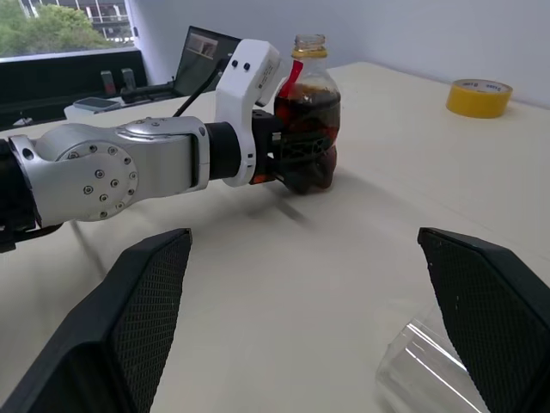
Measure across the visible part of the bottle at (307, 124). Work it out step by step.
Physical size ≈ 15.4 cm
Edges: (307, 35), (307, 191)
Size in the image = 191 - 35 = 156 px
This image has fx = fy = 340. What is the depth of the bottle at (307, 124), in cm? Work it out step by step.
Depth = focal length · physical size / size in the image = 340 · 15.4 / 156 = 33.6 cm
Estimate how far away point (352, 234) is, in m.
0.324
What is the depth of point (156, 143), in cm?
25.0
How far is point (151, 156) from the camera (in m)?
0.252
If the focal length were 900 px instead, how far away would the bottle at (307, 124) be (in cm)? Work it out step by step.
Depth = focal length · physical size / size in the image = 900 · 15.4 / 156 = 88.8 cm
